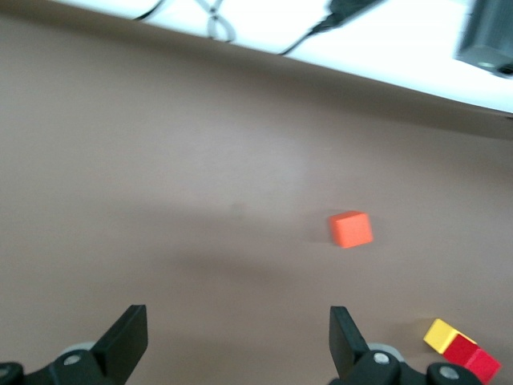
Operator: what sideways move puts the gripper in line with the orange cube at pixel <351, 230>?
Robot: 163 mm right.
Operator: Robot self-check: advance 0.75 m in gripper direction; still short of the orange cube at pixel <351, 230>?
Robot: No.
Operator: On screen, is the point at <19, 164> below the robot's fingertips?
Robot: No.
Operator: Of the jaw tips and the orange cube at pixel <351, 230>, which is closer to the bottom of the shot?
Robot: The jaw tips.
